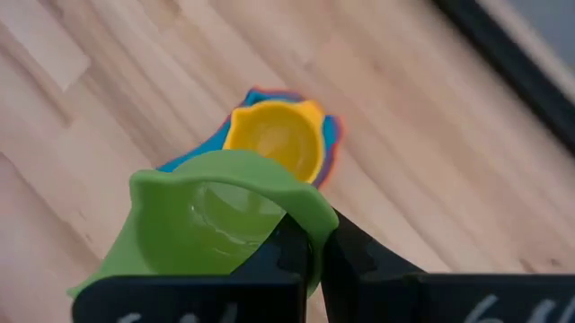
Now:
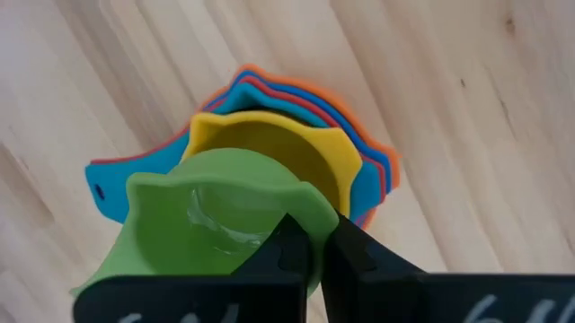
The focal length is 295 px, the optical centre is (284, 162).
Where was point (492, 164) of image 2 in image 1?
[403, 140]
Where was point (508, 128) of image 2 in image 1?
[402, 117]
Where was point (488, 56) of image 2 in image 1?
[374, 84]
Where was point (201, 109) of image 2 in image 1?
hidden
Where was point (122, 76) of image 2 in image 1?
[163, 152]
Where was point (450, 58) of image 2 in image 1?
[356, 90]
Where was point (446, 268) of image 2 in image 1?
[407, 217]
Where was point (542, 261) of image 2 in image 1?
[458, 191]
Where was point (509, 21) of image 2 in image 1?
[377, 65]
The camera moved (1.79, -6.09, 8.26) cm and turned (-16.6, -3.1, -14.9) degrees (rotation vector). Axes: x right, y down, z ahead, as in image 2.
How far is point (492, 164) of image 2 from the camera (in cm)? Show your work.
Match in image 1: (403, 140)
Lens distortion: small
With the camera's turn undone = (403, 140) rotated by (16.6, 3.1, 14.9) degrees = (442, 86)
Parallax in y = 86 - 164 = -78 px
Pixels from centre = 86 - 162 = -76 px
Depth = (focal length * move down - pixels from centre * move ahead) / parallax = (295 * (-6.09) - (-76) * 8.26) / (-78) = (-1796.55 - (-627.76)) / (-78) = -1168.79 / (-78) = 15.0 cm
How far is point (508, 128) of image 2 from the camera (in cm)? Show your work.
Match in image 1: (402, 117)
Lens distortion: small
With the camera's turn undone = (402, 117) rotated by (16.6, 3.1, 14.9) degrees = (451, 60)
Parallax in y = 60 - 128 = -68 px
Pixels from centre = 60 - 162 = -102 px
Depth = (focal length * move down - pixels from centre * move ahead) / parallax = (295 * (-6.09) - (-102) * 8.26) / (-68) = (-1796.55 - (-842.52)) / (-68) = -954.03 / (-68) = 14.0 cm
